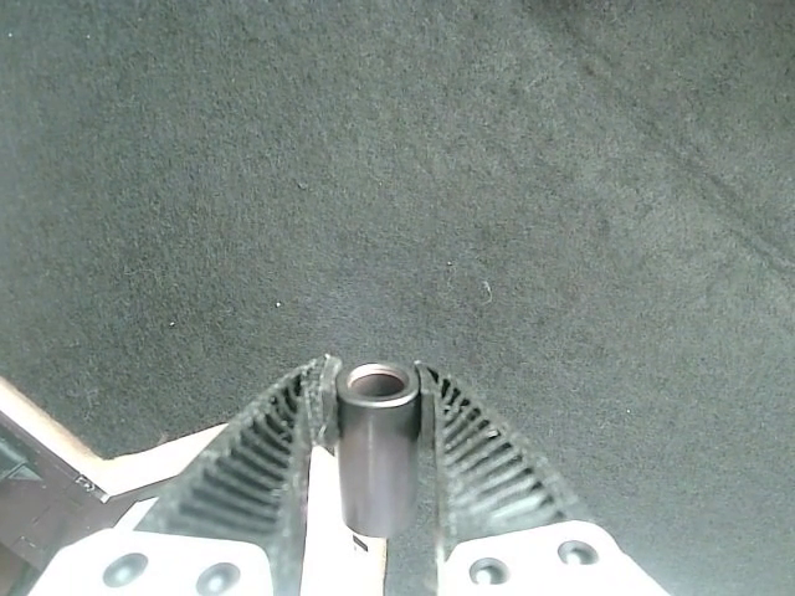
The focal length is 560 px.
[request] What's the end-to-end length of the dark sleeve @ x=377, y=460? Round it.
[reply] 4cm
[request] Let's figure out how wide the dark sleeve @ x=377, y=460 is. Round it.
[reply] 2cm
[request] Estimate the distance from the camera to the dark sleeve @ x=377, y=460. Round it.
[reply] 12cm
